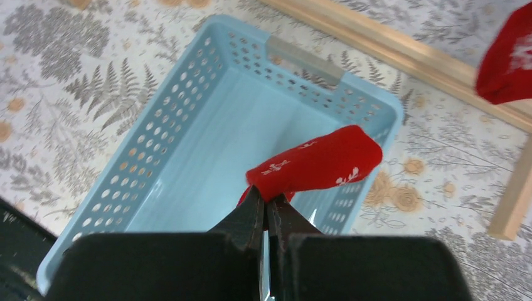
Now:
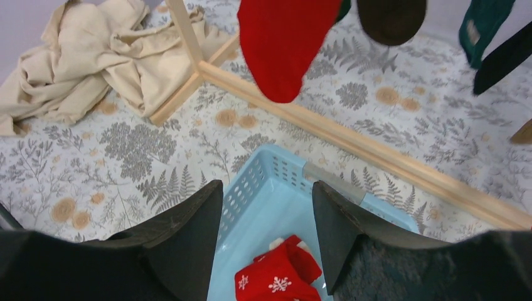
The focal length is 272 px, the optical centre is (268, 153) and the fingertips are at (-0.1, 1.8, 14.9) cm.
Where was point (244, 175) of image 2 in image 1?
[191, 58]
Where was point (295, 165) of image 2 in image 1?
[256, 41]
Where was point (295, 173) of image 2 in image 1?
[258, 55]
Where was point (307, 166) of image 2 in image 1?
[270, 41]
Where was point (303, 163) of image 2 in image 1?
[265, 37]
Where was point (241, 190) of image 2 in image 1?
[191, 79]
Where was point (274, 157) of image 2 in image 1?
[230, 33]
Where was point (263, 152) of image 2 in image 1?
[214, 27]
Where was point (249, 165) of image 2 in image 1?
[196, 44]
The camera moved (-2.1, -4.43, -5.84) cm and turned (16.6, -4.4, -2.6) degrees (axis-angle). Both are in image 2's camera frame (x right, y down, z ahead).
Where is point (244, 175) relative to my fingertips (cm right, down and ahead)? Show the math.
Match in image 1: (191, 58)
Lens distortion: small
With the camera's turn undone = (191, 58) rotated by (-16.6, 4.4, 2.6) degrees = (219, 139)
Parallax in y = 139 - 175 = -36 px
Pixels from centre = 139 - 153 = -14 px
Depth = (focal length * move down - pixels from centre * move ahead) / parallax = (272 * (-4.43) - (-14) * (-5.84)) / (-36) = (-1204.96 - 81.76) / (-36) = -1286.72 / (-36) = 35.7 cm
Right of the camera = (x - centre x) * depth / focal length = (244 - 268) * 35.7 / 272 = -3.2 cm
Down from the camera = (y - centre y) * depth / focal length = (175 - 153) * 35.7 / 272 = 2.9 cm
Offset = (right, down, depth) - fingertips = (-3.2, 2.9, 35.7) - (-0.1, 1.8, 14.9) = (-3.1, 1.1, 20.8) cm
Between the fingers? no
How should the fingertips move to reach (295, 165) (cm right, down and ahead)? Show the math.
Match in image 1: (256, 41)
Lens distortion: small
With the camera's turn undone = (256, 41) rotated by (-16.6, 4.4, 2.6) degrees = (280, 126)
Parallax in y = 126 - 165 = -39 px
Pixels from centre = 126 - 153 = -27 px
Depth = (focal length * move down - pixels from centre * move ahead) / parallax = (272 * (-4.43) - (-27) * (-5.84)) / (-39) = (-1204.96 - 157.68) / (-39) = -1362.64 / (-39) = 34.9 cm
Right of the camera = (x - centre x) * depth / focal length = (295 - 268) * 34.9 / 272 = 3.5 cm
Down from the camera = (y - centre y) * depth / focal length = (165 - 153) * 34.9 / 272 = 1.5 cm
Offset = (right, down, depth) - fingertips = (3.5, 1.5, 34.9) - (-0.1, 1.8, 14.9) = (3.6, -0.3, 20.0) cm
Between the fingers? no
